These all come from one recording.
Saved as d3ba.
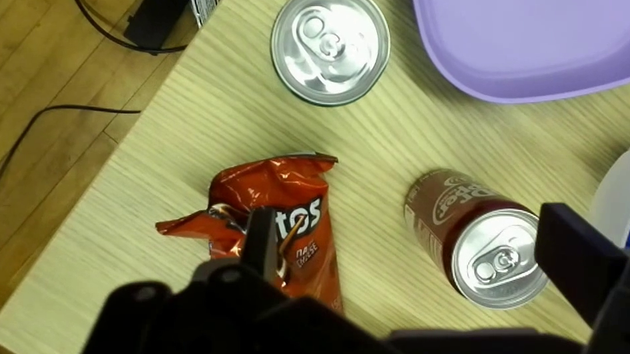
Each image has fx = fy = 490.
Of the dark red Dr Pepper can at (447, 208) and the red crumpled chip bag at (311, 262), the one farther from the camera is the red crumpled chip bag.
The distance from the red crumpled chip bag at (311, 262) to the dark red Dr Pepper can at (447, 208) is 9.4 centimetres.
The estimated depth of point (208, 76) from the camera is 32.1 centimetres.
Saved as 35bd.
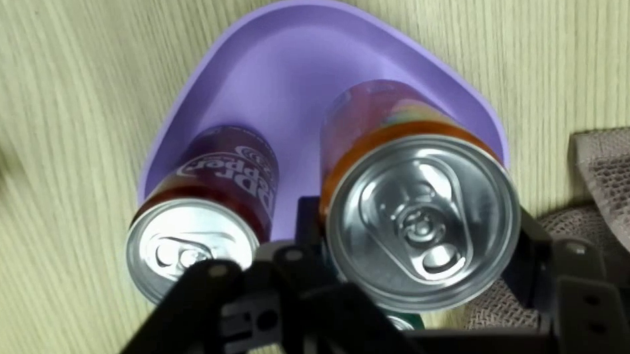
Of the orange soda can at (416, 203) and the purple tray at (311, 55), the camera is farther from the purple tray.
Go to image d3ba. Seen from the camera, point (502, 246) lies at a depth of 24.5 centimetres.
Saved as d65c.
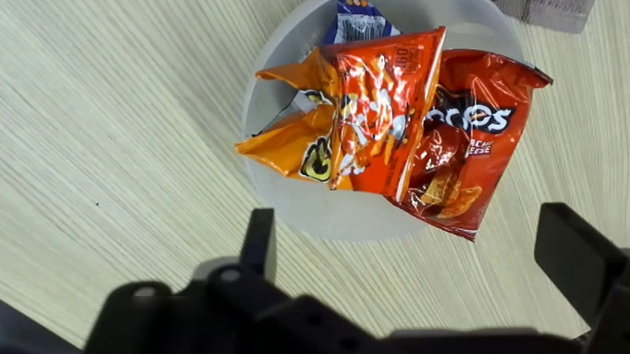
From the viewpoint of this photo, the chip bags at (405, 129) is 28.8 centimetres away.
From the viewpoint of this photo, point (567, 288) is 14.2 centimetres away.
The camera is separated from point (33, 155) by 37.6 centimetres.
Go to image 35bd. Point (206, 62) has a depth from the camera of 23.9 centimetres.
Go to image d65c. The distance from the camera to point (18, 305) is 45.2 centimetres.
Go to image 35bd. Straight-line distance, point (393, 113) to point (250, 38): 12.6 centimetres.
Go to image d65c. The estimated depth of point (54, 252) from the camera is 42.9 centimetres.
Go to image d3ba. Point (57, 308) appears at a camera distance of 34.7 centimetres.
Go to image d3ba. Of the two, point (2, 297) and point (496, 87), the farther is point (2, 297).
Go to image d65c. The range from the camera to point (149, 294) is 10.7 centimetres.
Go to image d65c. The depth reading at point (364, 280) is 53.8 centimetres.
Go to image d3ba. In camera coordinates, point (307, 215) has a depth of 29.6 centimetres.
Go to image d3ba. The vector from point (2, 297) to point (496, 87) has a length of 118.4 centimetres.
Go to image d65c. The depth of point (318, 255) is 50.2 centimetres.
